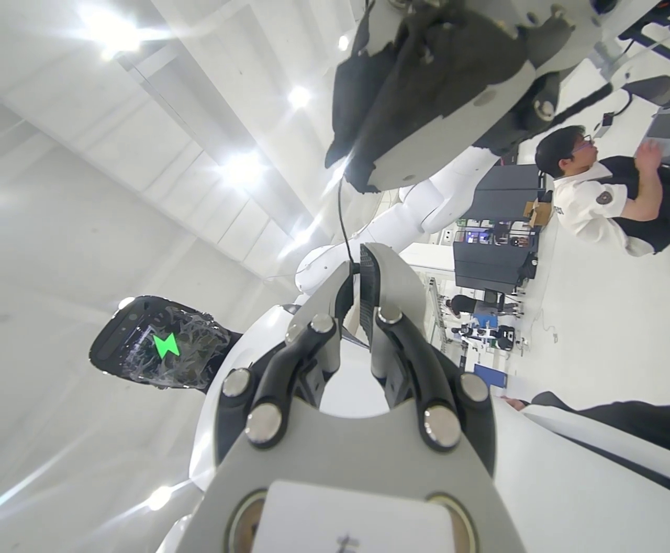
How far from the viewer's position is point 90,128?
9.962 ft

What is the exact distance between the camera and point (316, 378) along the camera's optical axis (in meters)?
0.083

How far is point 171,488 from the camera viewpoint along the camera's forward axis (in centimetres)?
342.1

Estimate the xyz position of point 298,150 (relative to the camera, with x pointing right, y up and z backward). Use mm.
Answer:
(-1091, 2083, -4483)

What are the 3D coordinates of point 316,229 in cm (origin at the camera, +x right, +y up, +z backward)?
(-84.3, 64.1, -510.2)

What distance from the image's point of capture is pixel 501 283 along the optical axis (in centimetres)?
460.0

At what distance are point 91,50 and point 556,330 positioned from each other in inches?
266.61

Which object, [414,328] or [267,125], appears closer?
[414,328]

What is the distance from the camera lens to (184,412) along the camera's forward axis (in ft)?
11.195

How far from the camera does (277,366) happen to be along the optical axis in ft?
0.237

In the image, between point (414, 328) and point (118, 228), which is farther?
point (118, 228)

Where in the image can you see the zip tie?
(341,212)

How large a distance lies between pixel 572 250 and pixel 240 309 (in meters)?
5.147

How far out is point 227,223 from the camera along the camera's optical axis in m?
4.155

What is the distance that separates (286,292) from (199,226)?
2.003m

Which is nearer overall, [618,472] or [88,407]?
[618,472]

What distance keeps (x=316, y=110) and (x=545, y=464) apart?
5415mm

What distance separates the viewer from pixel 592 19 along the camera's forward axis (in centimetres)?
9.3
